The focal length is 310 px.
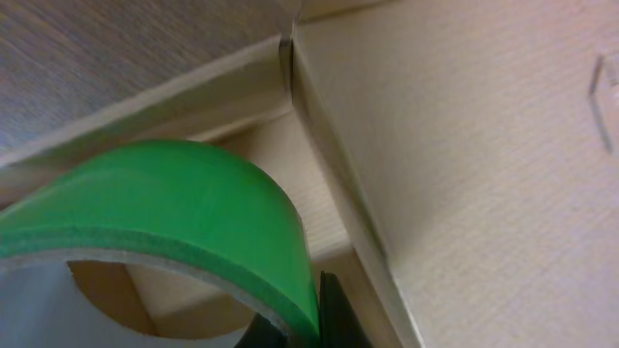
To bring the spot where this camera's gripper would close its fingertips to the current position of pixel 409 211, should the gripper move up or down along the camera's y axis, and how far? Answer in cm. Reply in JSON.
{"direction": "up", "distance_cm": 2.3}

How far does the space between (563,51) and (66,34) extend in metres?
0.247

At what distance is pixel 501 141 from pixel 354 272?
0.115 meters

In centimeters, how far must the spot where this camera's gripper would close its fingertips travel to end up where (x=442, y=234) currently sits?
4.5

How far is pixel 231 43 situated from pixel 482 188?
0.497 feet

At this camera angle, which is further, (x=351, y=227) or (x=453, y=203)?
(x=351, y=227)

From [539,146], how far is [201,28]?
0.579ft

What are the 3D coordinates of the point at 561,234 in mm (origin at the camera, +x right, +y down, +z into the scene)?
(91, 22, 110)

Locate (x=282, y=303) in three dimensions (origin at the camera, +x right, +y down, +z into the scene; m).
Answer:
(-0.005, 0.026, 0.062)

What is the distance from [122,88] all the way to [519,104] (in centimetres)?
19.9

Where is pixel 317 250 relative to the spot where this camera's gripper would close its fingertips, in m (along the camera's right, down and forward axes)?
(0.007, 0.012, 0.093)

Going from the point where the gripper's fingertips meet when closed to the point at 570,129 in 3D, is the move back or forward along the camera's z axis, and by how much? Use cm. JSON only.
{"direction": "forward", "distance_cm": 2.0}

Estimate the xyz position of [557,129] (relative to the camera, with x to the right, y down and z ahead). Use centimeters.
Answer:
(9.1, -1.6, 11.3)

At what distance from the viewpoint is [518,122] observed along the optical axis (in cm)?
10.8

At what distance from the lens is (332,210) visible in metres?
0.187

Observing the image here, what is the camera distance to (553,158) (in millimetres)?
112

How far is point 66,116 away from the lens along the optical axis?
18.3 centimetres

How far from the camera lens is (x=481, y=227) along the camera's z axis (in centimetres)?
10.1

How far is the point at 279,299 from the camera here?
62 millimetres

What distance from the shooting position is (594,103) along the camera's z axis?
11.9 centimetres

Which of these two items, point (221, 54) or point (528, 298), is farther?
point (221, 54)

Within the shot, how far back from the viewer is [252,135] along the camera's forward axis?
18.5cm

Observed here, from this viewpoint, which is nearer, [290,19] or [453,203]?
[453,203]

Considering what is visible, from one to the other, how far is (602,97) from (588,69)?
0.041ft

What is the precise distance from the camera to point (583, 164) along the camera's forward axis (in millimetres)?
116
